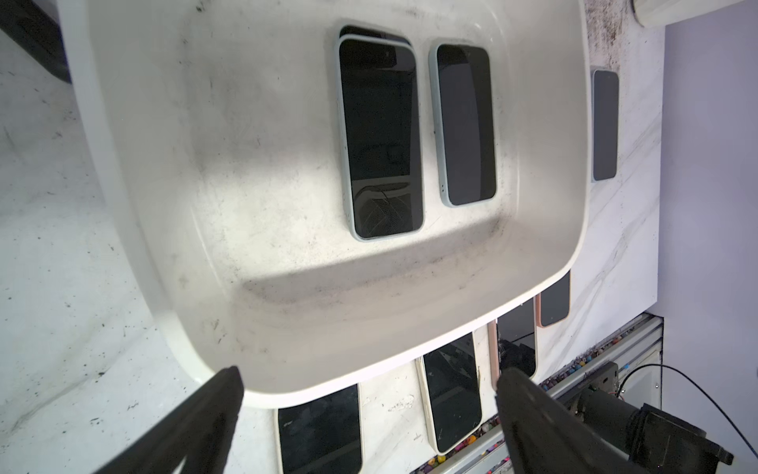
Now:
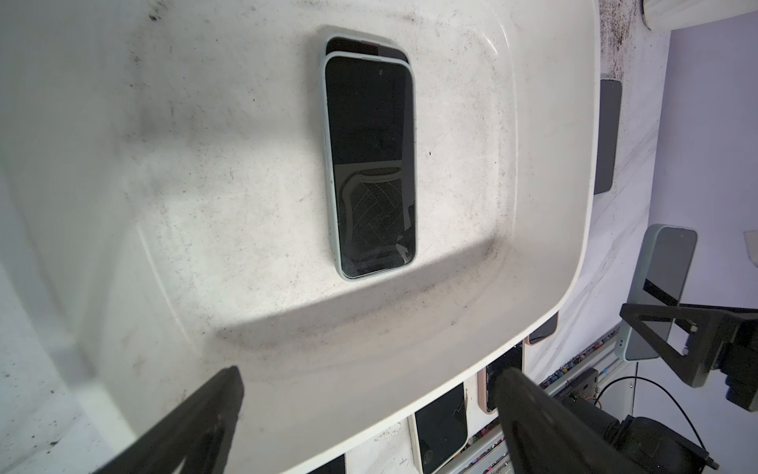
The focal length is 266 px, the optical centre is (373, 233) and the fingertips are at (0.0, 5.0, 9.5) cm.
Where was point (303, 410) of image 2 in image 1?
[321, 349]
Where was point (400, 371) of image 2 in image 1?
[410, 323]
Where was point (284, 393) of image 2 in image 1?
[304, 337]
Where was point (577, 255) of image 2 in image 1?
[580, 224]
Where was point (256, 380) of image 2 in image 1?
[278, 327]
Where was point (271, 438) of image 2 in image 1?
[291, 367]
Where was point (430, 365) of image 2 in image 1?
[437, 319]
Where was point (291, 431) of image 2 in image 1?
[311, 362]
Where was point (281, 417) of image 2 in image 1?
[301, 353]
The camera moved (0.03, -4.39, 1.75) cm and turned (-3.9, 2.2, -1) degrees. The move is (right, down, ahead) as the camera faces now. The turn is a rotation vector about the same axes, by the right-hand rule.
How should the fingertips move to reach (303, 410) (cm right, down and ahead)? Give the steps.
In image 1: (321, 349)
Lens distortion: small
With the camera's turn undone = (321, 349) rotated by (3.9, -2.2, 1) degrees = (310, 328)
Shift in y = 328 - 410 = -82 px
Pixels from centre = 328 - 233 = 95 px
Depth = (focal length * move down - pixels from centre * move ahead) / shift = (266 * (-4.39) - 95 * 1.75) / (-82) = (-1167.74 - 166.25) / (-82) = -1333.99 / (-82) = 16.3 cm
Right of the camera ~ -4.3 cm
Down from the camera ~ 10.2 cm
From the fingertips = (right, down, depth) - fingertips = (-4.3, 10.2, 16.3) - (0.0, 5.0, 9.5) = (-4.3, 5.2, 6.8) cm
Would closing now pinch that exact spot? no
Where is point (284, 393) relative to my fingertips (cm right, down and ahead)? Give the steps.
In image 1: (304, 337)
Lens distortion: small
With the camera's turn undone = (304, 337) rotated by (3.9, -2.2, 1) degrees = (293, 316)
Shift in y = 316 - 393 = -77 px
Pixels from centre = 316 - 233 = 83 px
Depth = (focal length * move down - pixels from centre * move ahead) / shift = (266 * (-4.39) - 83 * 1.75) / (-77) = (-1167.74 - 145.25) / (-77) = -1312.99 / (-77) = 17.1 cm
Right of the camera ~ -5.7 cm
Down from the camera ~ 9.6 cm
From the fingertips = (right, down, depth) - fingertips = (-5.7, 9.6, 17.1) - (0.0, 5.0, 9.5) = (-5.7, 4.6, 7.6) cm
Would closing now pinch that exact spot? no
